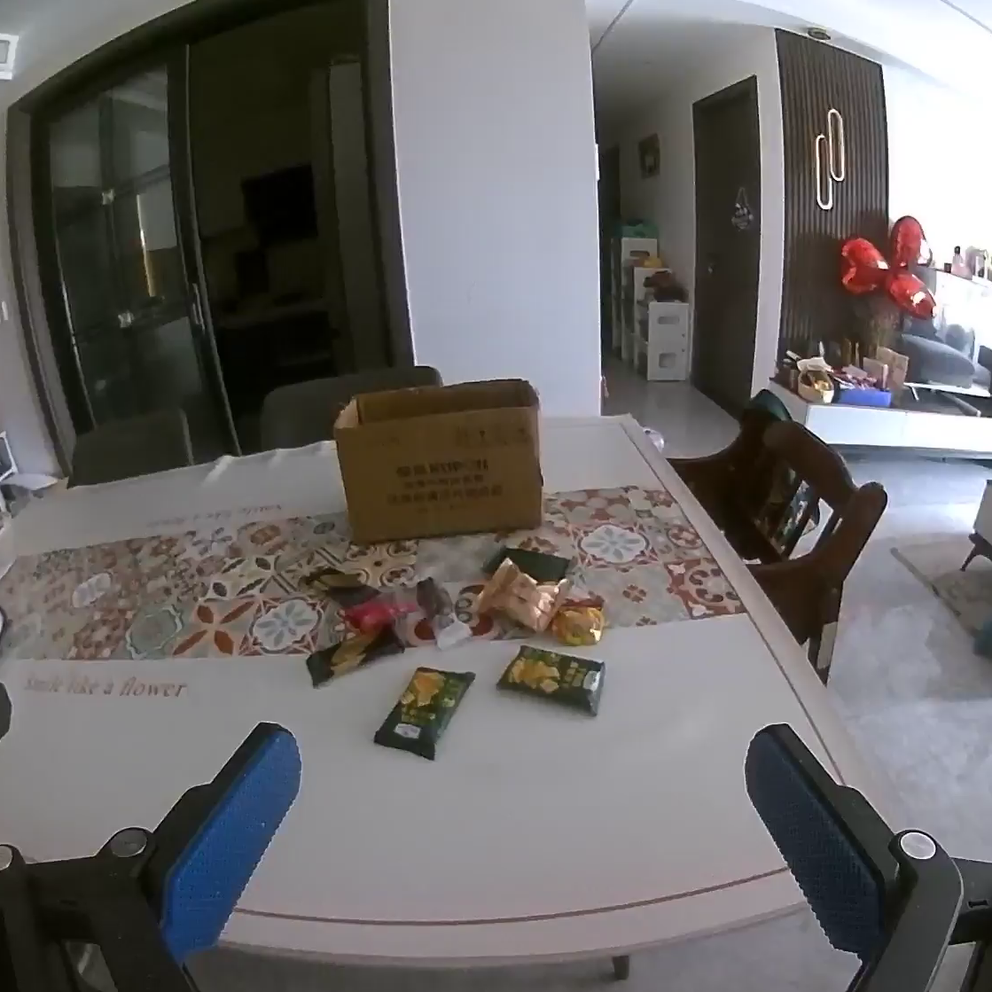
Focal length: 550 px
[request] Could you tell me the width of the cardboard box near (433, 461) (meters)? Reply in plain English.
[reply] In reality, the cardboard box near (433, 461) is 0.224 m wide.
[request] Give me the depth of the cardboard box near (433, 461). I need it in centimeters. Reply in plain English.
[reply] From the lens, the cardboard box near (433, 461) is about 59.3 cm away.
